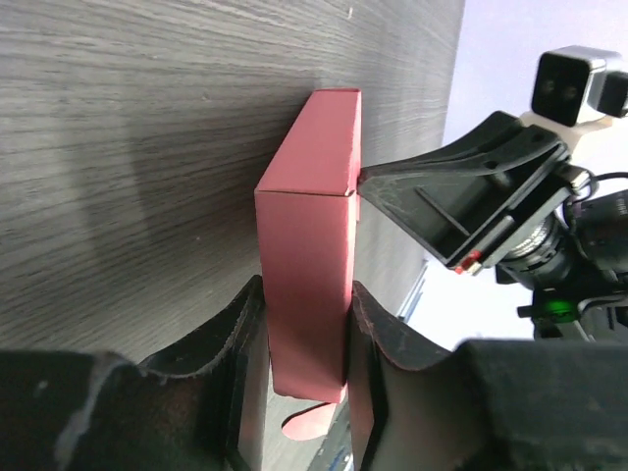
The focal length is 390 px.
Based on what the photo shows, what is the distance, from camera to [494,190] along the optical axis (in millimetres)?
231

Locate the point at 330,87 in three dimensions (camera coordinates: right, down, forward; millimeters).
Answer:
(9, -87, 222)

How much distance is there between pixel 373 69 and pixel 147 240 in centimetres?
22.2

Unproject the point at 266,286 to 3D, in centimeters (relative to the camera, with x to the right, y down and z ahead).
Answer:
(-1.4, 1.4, 11.4)

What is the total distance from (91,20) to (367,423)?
0.112 metres

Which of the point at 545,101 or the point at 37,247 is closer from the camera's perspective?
the point at 37,247

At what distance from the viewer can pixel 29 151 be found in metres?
0.088

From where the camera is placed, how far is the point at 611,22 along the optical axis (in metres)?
0.547

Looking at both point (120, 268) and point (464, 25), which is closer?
point (120, 268)

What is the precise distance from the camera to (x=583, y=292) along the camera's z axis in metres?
0.293

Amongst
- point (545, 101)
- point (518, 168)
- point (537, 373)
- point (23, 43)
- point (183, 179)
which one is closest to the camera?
point (537, 373)

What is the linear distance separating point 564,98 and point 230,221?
0.226m

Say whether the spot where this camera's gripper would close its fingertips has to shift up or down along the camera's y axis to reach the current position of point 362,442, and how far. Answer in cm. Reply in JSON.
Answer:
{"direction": "down", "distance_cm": 2.3}

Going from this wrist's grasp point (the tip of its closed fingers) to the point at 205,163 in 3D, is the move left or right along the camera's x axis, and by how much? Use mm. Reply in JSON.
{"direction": "left", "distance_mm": 37}

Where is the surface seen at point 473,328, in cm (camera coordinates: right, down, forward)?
(32.2, 18.4, 78.0)

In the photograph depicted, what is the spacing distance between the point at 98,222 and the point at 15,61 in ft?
0.138

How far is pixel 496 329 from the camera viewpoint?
75.7cm

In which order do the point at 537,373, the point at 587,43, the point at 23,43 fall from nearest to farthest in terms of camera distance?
1. the point at 537,373
2. the point at 23,43
3. the point at 587,43

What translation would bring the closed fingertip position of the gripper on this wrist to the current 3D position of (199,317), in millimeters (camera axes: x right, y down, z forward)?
(-43, 14, 7)

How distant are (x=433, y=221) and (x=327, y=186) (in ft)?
0.498

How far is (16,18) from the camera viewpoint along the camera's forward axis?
81 millimetres

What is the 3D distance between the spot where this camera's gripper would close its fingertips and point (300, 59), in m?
0.112

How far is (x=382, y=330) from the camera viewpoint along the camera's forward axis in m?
0.090

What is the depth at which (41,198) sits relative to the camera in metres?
0.092

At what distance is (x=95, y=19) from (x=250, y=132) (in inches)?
2.90

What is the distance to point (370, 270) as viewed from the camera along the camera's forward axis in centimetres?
38.6

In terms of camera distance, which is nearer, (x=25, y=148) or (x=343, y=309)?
(x=25, y=148)
